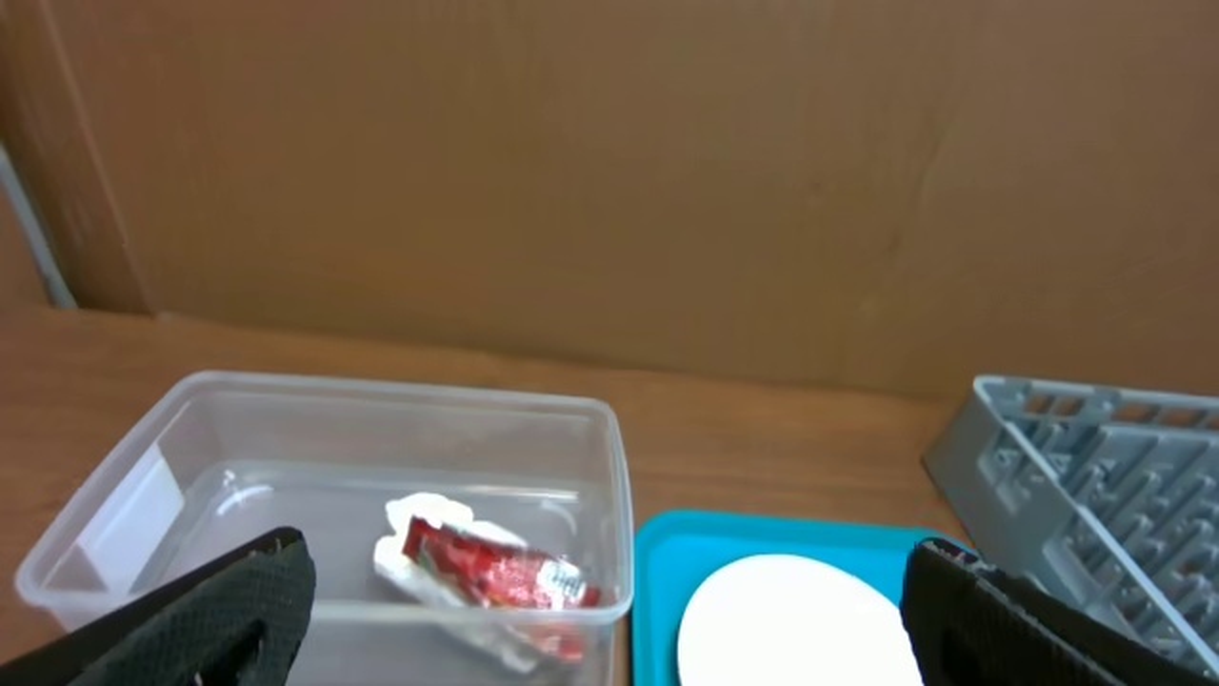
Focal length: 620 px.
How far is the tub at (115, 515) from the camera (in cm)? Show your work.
Real size ~ 31.6 cm
Edge pixels: (60, 514), (632, 553)
Apparent size = sqrt((632 - 60)**2 + (553 - 514)**2) = 573 px
Depth = focal length * real size / apparent size = 620 * 31.6 / 573 = 34.2 cm
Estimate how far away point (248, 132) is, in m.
0.579
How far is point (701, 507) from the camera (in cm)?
54.7
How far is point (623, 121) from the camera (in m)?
0.562
